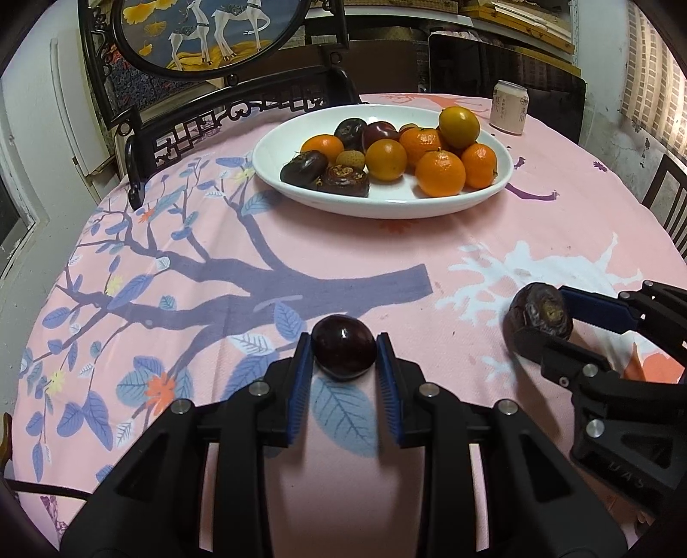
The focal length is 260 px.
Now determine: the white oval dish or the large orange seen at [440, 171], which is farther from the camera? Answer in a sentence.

In this photo, of the white oval dish and the large orange seen at [440, 171], the more distant one is the large orange.

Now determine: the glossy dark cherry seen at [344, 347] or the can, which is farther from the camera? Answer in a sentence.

In this photo, of the glossy dark cherry seen at [344, 347] and the can, the more distant one is the can.

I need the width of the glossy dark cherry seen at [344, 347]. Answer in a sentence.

From the image, the width of the glossy dark cherry seen at [344, 347] is estimated at 0.027 m.

